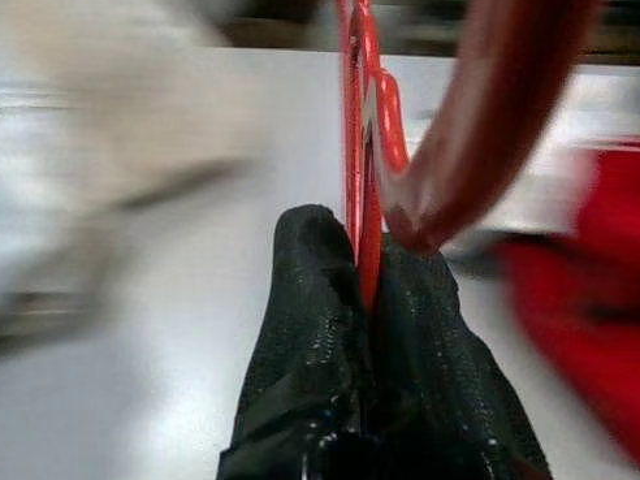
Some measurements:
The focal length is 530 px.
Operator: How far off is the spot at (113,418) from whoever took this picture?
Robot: 25.4 centimetres
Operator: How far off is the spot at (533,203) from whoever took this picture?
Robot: 29.4 centimetres
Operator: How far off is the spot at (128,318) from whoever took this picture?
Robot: 30.0 centimetres
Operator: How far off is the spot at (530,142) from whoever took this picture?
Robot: 7.7 centimetres
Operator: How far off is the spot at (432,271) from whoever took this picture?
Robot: 7.7 centimetres
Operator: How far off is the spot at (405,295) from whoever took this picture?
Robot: 7.1 centimetres
